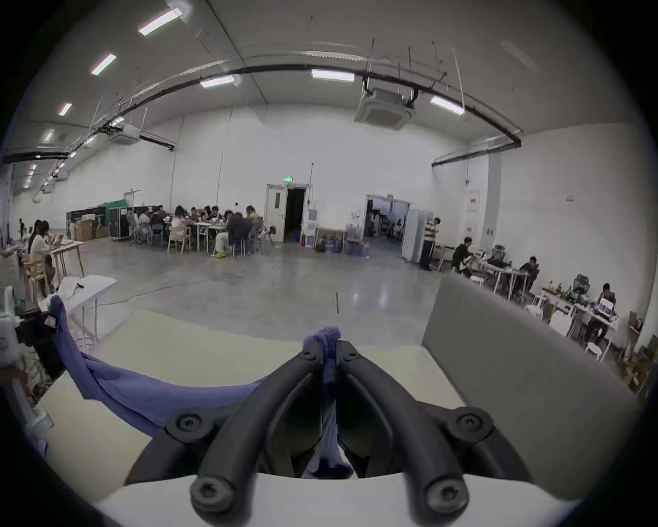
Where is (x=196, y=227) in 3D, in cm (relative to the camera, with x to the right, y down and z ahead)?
(-371.2, -101.3, 463.3)

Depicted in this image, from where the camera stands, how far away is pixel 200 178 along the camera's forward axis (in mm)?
6047

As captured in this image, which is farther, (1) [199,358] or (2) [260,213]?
(2) [260,213]

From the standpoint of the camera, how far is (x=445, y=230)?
6.912 m

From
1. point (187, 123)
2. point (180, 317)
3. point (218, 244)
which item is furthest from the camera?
point (187, 123)

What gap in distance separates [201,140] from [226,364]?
28.121ft

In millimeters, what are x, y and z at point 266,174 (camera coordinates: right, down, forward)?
(-2198, -3159, 6248)

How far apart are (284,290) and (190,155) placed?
7369 mm

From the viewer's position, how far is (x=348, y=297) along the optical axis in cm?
302.0

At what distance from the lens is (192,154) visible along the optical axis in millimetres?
5753

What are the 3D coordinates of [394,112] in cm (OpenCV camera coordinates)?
(119.6, -274.3, 269.8)

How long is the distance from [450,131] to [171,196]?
11.610 metres

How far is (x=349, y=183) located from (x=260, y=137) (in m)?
3.714

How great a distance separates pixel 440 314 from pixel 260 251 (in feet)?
16.965

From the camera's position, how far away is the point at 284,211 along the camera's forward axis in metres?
6.701

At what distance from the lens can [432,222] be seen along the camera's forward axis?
529.9cm

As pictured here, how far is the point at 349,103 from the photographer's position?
5.317 meters

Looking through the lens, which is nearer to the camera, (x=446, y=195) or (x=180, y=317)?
(x=180, y=317)

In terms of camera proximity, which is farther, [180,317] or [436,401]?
[180,317]

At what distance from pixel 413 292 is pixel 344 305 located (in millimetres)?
1680

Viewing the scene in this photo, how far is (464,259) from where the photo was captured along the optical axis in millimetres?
4038

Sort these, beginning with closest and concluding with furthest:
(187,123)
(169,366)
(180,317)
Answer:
1. (169,366)
2. (180,317)
3. (187,123)

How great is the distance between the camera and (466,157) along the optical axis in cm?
439.4
